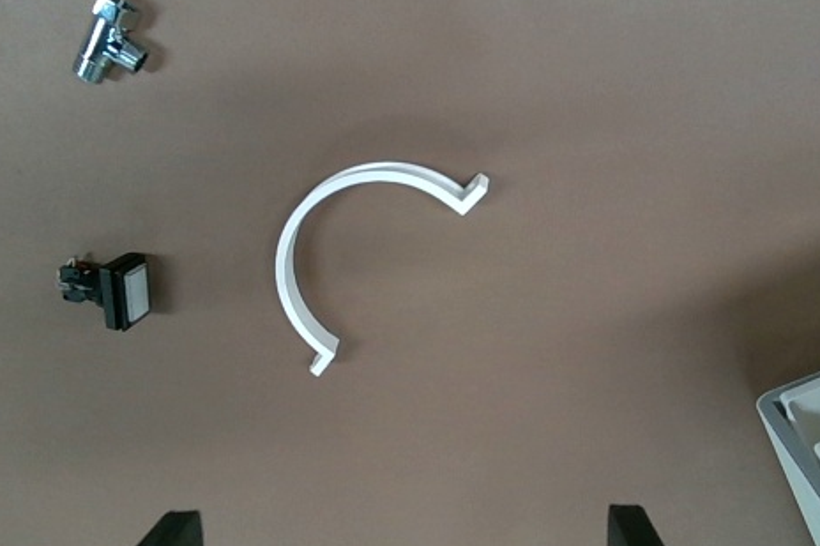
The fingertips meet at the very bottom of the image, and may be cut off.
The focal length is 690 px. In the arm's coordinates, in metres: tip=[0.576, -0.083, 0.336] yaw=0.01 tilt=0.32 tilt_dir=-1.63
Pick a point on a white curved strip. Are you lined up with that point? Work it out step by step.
White curved strip: pixel (425, 179)
Spot straight below the gripper: (447, 155)
Error right in the picture: about -0.015 m
Error up in the picture: about -0.012 m
Picture right, in the arm's axes = (cos(yaw), sin(yaw)) = (cos(0.01), sin(0.01)) = (1.000, 0.010)
Picture up, in the arm's axes = (-sin(yaw), cos(yaw)) = (-0.010, 1.000)
Move = error right * picture right + error up * picture up = -0.015 * (1.000, 0.010) + (-0.012) * (-0.010, 1.000) = (-0.015, -0.012) m
New position = tip + move = (0.576, -0.083) + (-0.015, -0.012) = (0.561, -0.095) m
Length of the move = sqrt((-0.015)^2 + (-0.012)^2) = 0.019 m
Lined up (within 0.02 m)? 0.019 < 0.02, so yes
